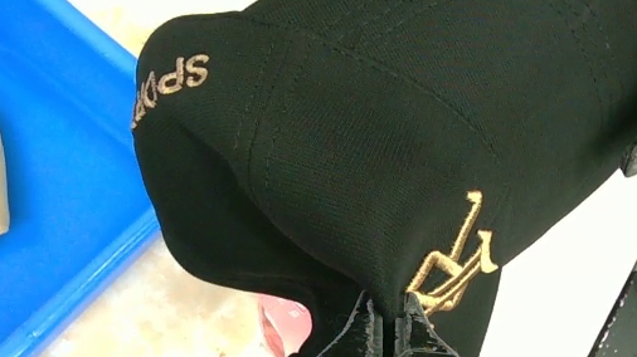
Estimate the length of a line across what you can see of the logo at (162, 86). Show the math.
Physical span ≈ 2.6 cm
Edges: (134, 105), (208, 56)
Span in pixels = √((208 - 134)² + (105 - 56)²) = 89 px
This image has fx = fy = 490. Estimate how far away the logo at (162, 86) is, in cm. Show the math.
Depth = focal length × physical span / span in pixels = 490 × 2.6 / 89 = 14.3 cm
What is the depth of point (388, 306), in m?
0.128
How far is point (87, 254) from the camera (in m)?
0.467
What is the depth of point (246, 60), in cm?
13.4
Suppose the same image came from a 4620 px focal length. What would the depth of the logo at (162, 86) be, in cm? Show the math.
Depth = focal length × physical span / span in pixels = 4620 × 2.6 / 89 = 135.0 cm
